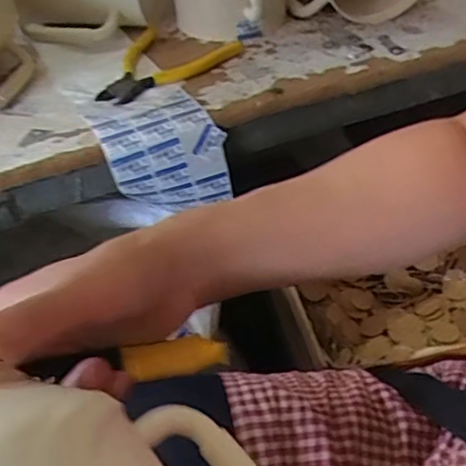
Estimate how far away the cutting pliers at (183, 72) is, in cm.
64.2
